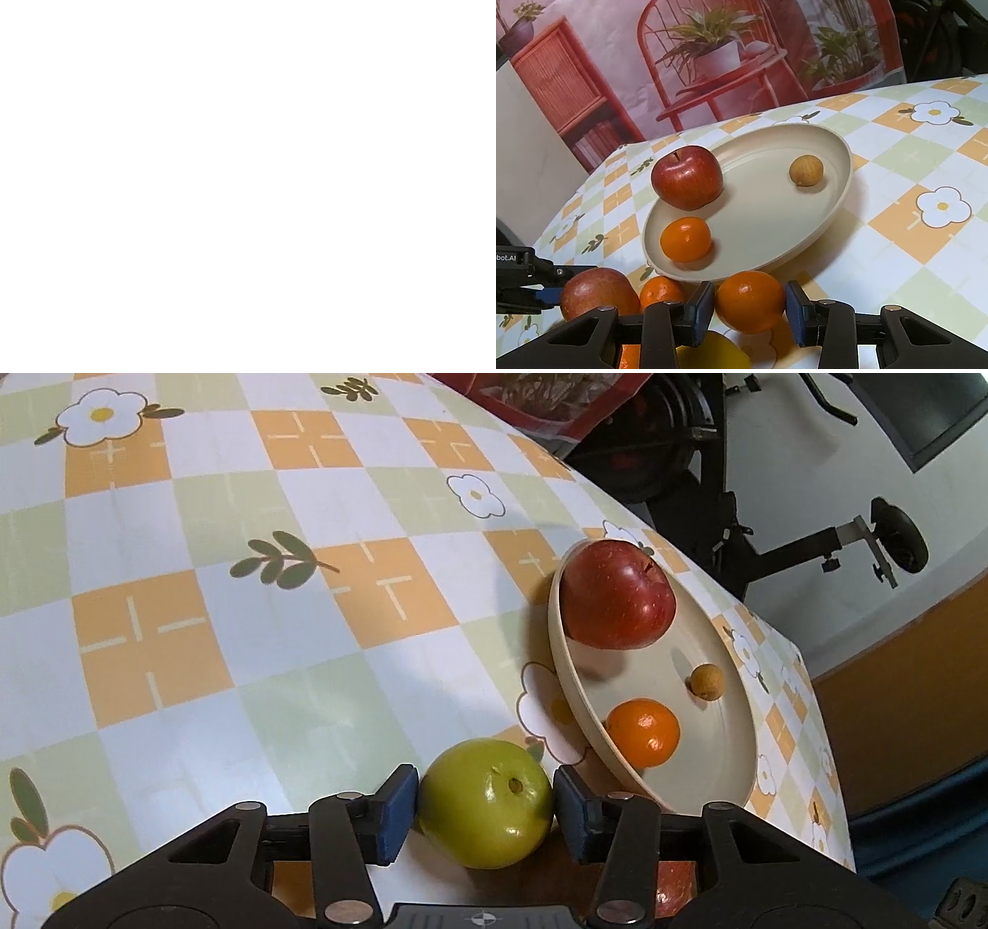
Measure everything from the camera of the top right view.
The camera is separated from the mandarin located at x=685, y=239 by 233 mm.
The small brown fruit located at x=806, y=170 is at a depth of 245 mm.
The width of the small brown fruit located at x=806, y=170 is 30 mm.
